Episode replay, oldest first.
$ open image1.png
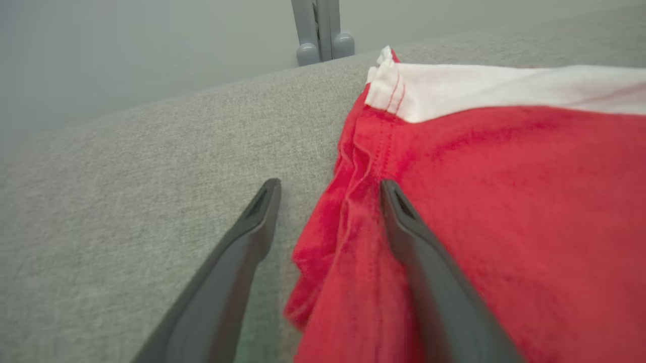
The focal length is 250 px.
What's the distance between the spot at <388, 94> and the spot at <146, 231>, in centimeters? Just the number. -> 13.3
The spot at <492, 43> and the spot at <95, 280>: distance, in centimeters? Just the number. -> 27.7
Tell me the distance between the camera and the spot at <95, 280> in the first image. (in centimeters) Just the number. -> 9.2
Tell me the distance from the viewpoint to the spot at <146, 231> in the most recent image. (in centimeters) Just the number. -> 10.3
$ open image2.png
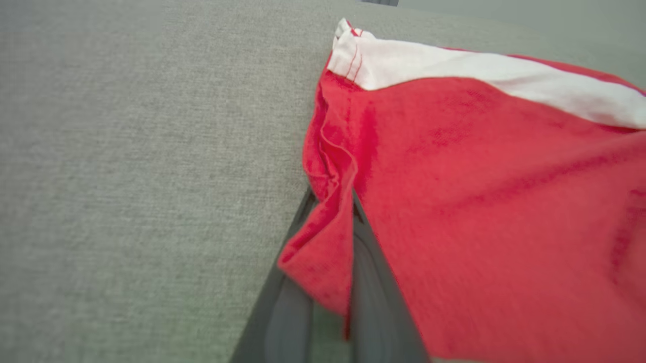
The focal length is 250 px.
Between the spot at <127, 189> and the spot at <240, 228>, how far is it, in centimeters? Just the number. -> 5.0
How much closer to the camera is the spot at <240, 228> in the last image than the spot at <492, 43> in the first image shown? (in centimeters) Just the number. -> 8.9
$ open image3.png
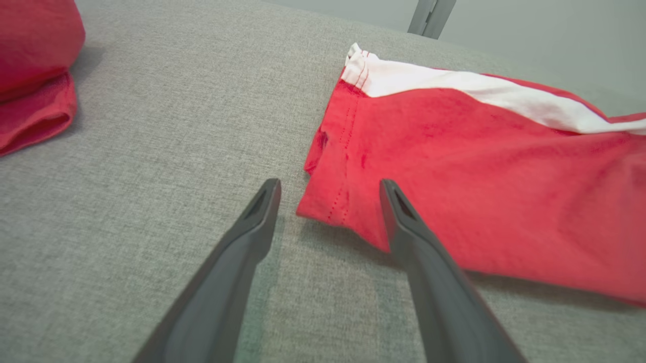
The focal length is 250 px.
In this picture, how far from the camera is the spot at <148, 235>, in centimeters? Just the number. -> 10.7
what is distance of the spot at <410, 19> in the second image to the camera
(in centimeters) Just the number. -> 20.8
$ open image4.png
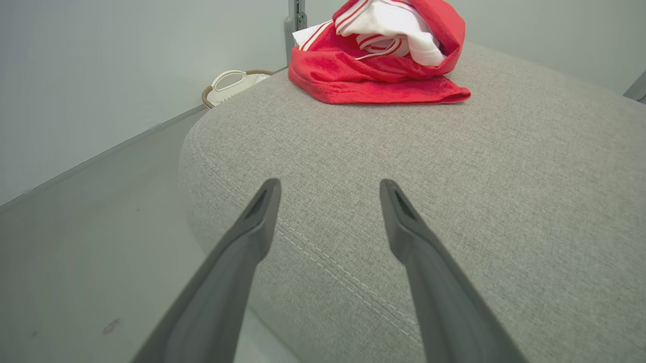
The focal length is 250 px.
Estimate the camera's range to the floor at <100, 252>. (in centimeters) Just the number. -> 45.0
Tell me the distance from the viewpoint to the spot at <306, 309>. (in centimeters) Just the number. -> 18.4
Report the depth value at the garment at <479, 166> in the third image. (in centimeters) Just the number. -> 13.9
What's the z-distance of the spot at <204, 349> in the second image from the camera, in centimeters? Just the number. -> 7.5
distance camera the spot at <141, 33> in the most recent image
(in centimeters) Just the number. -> 52.3
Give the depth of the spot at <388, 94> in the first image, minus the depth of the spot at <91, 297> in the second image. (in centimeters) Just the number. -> 5.5
